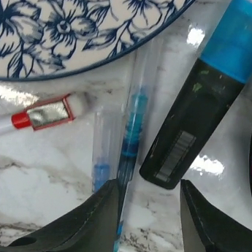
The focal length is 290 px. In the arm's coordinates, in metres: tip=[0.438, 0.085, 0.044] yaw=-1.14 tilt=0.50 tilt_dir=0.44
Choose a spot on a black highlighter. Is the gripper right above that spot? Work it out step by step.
Black highlighter: pixel (191, 126)
Going straight down, the gripper lands at: (149, 173)
Offset right in the picture ≈ 0.022 m
Offset up in the picture ≈ 0.029 m
Picture right, in the arm's axes = (cos(yaw), sin(yaw)) = (cos(-1.14), sin(-1.14)) = (0.418, -0.909)
Picture up, in the arm's axes = (-sin(yaw), cos(yaw)) = (0.909, 0.418)
Move = offset right · picture right + offset up · picture up = 0.022 · (0.418, -0.909) + 0.029 · (0.909, 0.418) = (0.036, -0.008) m
New position = tip + move = (0.438, 0.085) + (0.036, -0.008) = (0.474, 0.077) m
Length of the move = √(0.036² + (-0.008)²) = 0.037 m
Lined up (within 0.02 m)? 0.037 ≥ 0.02, so no
